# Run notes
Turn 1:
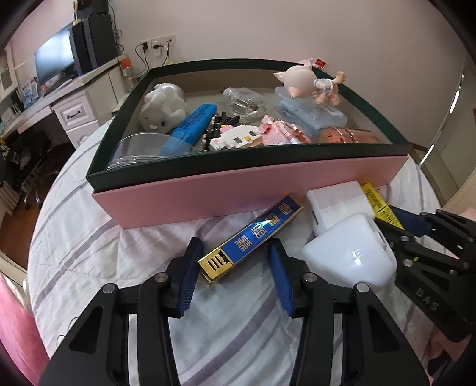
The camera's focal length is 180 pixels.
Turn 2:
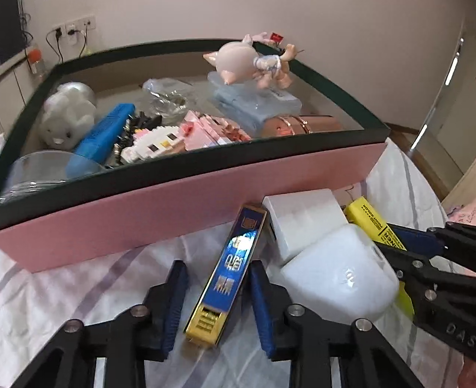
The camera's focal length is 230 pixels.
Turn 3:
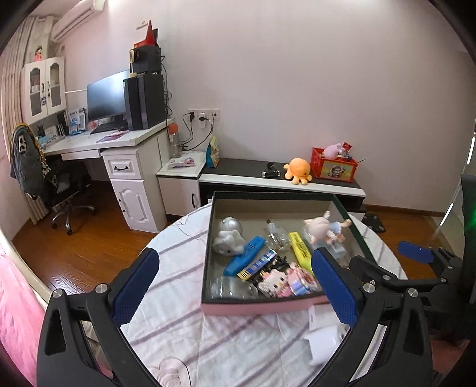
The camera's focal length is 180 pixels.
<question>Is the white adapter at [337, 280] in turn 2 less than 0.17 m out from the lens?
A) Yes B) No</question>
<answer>A</answer>
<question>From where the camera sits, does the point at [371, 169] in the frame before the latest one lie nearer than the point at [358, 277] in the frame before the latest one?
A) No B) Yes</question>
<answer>A</answer>
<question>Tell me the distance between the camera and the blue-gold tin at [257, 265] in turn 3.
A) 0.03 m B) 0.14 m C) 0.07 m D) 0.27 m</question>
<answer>D</answer>
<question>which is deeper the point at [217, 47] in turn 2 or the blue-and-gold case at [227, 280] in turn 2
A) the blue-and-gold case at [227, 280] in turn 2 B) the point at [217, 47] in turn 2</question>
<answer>B</answer>
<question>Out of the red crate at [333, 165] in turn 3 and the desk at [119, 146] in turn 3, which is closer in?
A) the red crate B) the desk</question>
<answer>B</answer>
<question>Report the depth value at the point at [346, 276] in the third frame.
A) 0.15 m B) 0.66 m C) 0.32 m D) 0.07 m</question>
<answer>D</answer>
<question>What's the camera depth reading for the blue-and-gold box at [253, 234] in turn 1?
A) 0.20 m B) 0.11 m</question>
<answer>B</answer>
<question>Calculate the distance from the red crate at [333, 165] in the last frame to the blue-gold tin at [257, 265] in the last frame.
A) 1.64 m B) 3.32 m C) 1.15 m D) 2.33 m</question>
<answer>C</answer>
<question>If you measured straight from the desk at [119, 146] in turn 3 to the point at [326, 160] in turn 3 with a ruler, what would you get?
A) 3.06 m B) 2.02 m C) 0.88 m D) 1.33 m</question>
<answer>D</answer>
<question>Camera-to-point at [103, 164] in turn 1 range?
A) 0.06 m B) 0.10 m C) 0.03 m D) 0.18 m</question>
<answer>B</answer>
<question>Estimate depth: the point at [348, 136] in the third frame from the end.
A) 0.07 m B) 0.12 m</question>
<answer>B</answer>
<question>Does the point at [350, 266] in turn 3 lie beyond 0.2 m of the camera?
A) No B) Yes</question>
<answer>A</answer>
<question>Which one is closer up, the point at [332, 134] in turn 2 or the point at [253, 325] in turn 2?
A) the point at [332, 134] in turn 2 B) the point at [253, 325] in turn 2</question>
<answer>B</answer>
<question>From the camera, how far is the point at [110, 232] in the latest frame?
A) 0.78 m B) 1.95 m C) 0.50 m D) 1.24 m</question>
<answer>D</answer>
